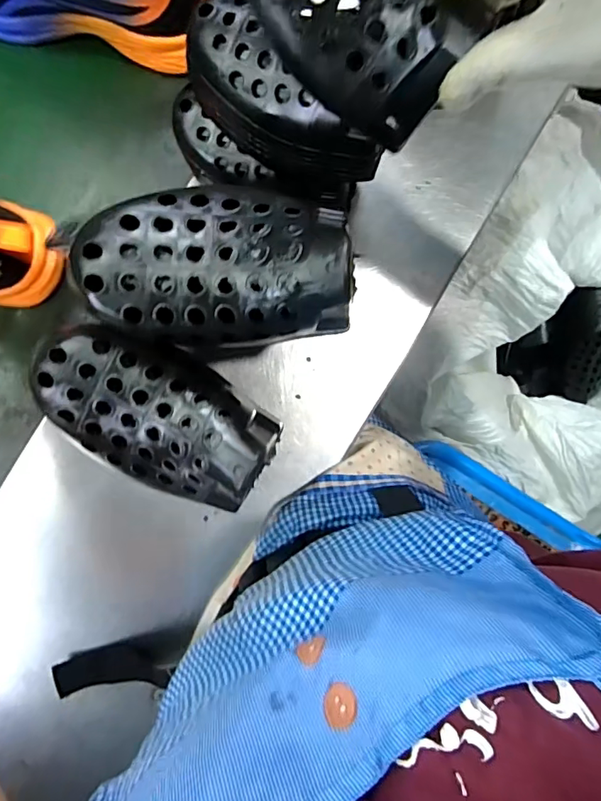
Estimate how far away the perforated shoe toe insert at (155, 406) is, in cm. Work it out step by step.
Edges: (41, 344), (260, 473)
Physical size ≈ 14.5 cm
Size in pixels = sqrt((260 - 41)^2 + (473 - 344)^2) = 254 px
Focal length ≈ 500 px
Depth = focal length * physical size / size in pixels = 500 * 14.5 / 254 = 28.5 cm
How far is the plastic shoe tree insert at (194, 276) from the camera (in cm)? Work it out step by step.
Edges: (70, 266), (353, 266)
Physical size ≈ 13.8 cm
Size in pixels = 353 - 70 = 283 px
Depth = focal length * physical size / size in pixels = 500 * 13.8 / 283 = 24.4 cm
